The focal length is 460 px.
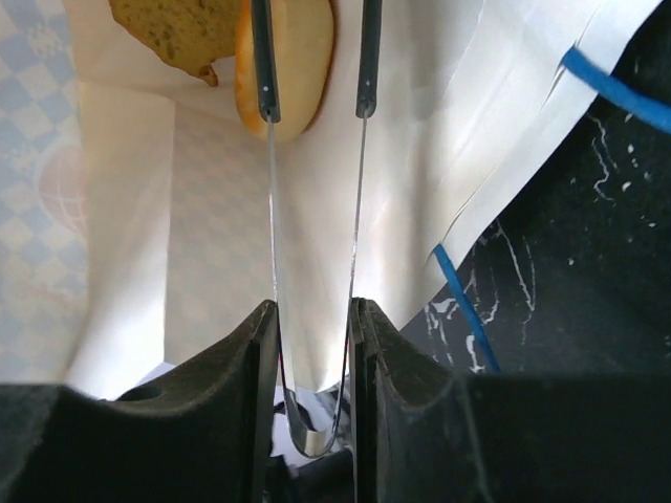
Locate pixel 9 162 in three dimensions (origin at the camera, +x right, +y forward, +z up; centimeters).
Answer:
(-13.9, 19.5, 3.8)

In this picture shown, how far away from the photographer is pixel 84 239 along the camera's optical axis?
0.229 metres

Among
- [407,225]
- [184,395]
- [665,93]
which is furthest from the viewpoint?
[407,225]

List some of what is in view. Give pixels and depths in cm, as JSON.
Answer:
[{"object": "brown roll", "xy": [174, 25], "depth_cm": 30.1}]

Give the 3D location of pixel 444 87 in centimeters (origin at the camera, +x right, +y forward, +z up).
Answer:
(3.9, 16.2, 5.9)

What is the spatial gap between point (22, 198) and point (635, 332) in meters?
0.238

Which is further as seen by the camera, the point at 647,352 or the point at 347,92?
the point at 347,92

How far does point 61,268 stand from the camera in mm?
219

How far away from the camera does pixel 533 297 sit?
15.4 centimetres

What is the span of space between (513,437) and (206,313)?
0.185 metres

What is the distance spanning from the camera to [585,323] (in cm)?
13.4

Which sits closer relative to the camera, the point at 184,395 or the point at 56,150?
the point at 184,395

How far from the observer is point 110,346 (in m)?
0.204

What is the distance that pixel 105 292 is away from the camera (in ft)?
0.725

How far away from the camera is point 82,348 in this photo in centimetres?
21.8

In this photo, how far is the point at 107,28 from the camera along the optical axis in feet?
0.920

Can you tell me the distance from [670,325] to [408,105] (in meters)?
0.119

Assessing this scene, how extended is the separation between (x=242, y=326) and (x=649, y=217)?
0.104 metres
